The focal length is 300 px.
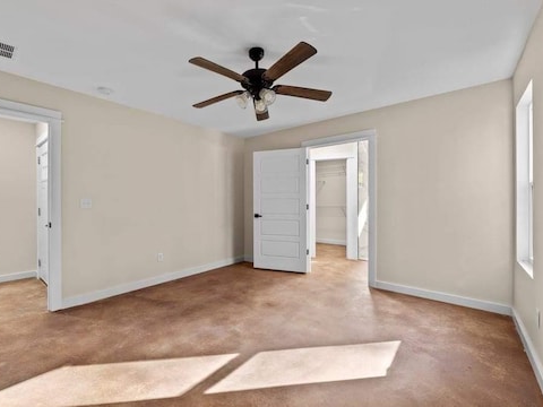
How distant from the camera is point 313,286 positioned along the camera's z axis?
4218 millimetres

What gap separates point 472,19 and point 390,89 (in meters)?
1.28

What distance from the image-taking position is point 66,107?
308cm

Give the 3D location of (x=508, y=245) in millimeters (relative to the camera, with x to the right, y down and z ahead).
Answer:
(2411, 438, 3403)

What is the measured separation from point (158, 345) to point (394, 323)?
221 centimetres

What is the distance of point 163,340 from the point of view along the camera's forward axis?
247 centimetres

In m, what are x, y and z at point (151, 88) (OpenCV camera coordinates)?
(-1.35, -1.28, 3.17)

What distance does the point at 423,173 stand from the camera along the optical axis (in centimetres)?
389

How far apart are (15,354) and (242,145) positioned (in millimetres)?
4555

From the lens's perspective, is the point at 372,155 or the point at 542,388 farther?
the point at 372,155

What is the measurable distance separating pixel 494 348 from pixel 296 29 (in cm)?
293

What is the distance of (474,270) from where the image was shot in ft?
11.7

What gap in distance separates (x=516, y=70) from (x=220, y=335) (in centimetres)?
370

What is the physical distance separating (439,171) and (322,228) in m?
4.64

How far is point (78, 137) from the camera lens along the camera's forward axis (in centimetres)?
320

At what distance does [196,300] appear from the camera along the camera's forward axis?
351cm

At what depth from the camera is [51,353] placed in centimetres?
217

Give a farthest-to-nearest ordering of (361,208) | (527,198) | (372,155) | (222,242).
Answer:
1. (361,208)
2. (222,242)
3. (372,155)
4. (527,198)

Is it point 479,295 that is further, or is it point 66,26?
point 479,295

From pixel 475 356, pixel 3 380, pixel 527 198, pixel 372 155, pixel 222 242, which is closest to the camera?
pixel 3 380

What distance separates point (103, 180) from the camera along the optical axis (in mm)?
3437

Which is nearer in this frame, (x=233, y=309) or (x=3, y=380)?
(x=3, y=380)

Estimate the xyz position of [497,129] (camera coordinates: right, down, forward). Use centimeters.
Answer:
(233, -78, 344)
